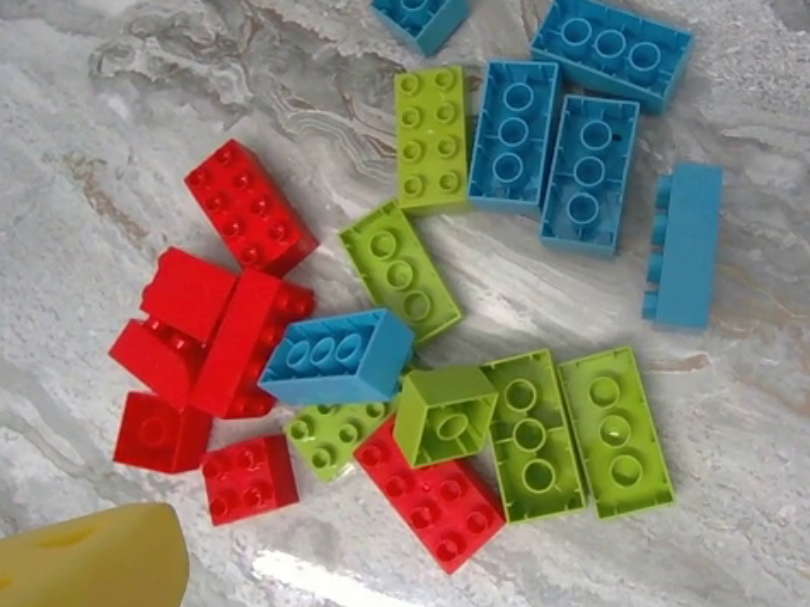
The lime green brick located at 604,387 lies roughly 18.7 cm from the fingertips.
To line up with the small red four-stud plastic brick located at 440,500, the gripper must shift left.
From the lens, the small red four-stud plastic brick located at 440,500 is about 26.7 cm away.
